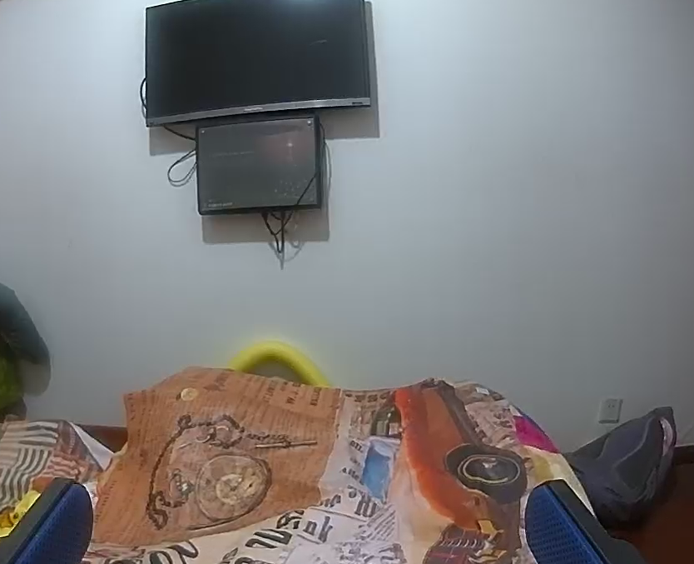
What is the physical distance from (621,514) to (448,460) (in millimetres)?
922

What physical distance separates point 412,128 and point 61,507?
1.607 metres

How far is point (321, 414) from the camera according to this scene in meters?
0.988

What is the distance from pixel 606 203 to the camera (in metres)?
1.576

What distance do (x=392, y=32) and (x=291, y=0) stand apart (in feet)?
1.105

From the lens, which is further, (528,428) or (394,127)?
(394,127)

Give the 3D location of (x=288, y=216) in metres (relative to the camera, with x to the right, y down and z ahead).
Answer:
(-0.185, -0.211, 1.630)

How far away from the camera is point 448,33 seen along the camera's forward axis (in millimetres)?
1531

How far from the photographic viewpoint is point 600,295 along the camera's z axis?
1618 mm

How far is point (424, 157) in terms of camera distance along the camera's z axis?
1588 millimetres

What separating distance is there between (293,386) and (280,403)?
0.084m

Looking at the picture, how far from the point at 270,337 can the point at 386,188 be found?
61.7cm

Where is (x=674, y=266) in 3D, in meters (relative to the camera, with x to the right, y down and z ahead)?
(1.183, -0.090, 1.588)

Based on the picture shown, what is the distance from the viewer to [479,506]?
73.5 centimetres

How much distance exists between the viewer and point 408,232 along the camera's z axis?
1.621 metres

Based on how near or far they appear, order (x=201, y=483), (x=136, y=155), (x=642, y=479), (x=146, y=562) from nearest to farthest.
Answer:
1. (x=146, y=562)
2. (x=201, y=483)
3. (x=642, y=479)
4. (x=136, y=155)

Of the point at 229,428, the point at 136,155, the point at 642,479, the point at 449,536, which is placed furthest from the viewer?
the point at 136,155

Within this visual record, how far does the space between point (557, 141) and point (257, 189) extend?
98.5cm

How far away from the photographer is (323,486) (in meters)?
0.701

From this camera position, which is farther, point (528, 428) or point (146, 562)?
point (528, 428)

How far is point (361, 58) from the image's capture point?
4.910 ft

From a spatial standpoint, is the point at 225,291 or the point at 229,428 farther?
the point at 225,291

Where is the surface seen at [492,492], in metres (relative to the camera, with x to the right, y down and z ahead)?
(0.240, 0.331, 0.756)
